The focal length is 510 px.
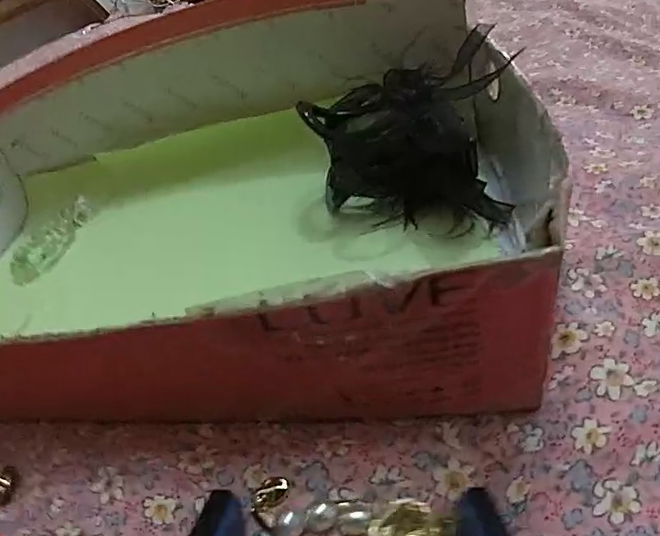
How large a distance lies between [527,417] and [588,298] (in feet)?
0.147

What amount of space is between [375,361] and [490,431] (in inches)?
1.39

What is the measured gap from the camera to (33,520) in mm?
121

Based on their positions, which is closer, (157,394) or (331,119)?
(157,394)

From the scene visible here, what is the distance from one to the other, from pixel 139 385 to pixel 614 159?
0.193 meters

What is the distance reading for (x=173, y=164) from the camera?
25.1 cm

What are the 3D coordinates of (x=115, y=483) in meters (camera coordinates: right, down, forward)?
(-0.062, 0.058, 0.125)

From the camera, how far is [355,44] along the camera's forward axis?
21.2 cm

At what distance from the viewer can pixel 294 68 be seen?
0.224 meters

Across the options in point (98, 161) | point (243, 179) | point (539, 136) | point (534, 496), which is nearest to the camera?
point (534, 496)

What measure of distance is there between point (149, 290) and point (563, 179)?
0.497 feet

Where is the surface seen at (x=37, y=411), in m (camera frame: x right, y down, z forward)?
(-0.097, 0.042, 0.143)

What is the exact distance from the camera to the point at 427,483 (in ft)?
0.354

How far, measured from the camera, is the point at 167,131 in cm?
25.4

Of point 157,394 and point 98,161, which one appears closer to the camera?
point 157,394

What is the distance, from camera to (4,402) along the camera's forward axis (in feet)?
0.466

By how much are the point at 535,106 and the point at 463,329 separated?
89 mm

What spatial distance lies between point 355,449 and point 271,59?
0.587 feet

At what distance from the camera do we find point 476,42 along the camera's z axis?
189mm

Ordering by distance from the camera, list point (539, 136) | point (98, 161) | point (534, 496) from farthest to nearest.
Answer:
point (98, 161) → point (539, 136) → point (534, 496)

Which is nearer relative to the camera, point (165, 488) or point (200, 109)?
point (165, 488)

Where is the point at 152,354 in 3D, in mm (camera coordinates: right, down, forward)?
(-41, 19, 112)

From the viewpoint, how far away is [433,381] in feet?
0.372
